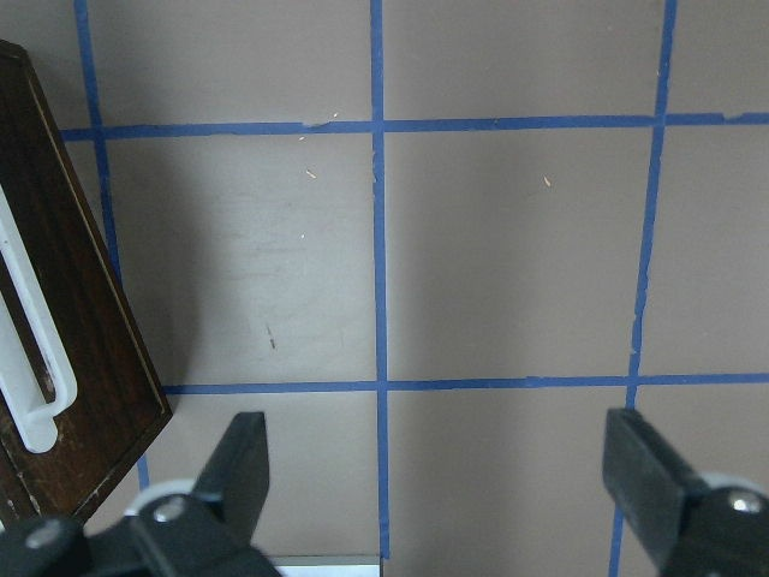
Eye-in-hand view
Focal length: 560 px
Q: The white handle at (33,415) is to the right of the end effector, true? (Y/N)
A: N
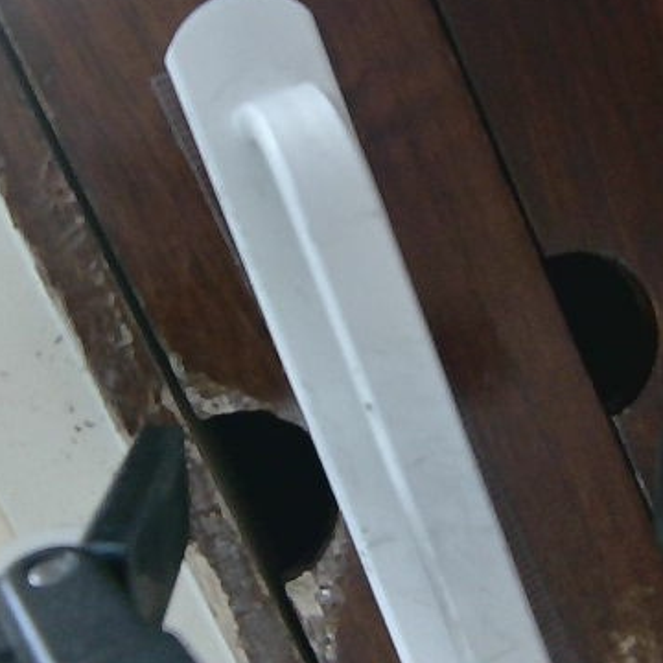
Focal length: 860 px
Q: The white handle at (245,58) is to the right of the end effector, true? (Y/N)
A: N
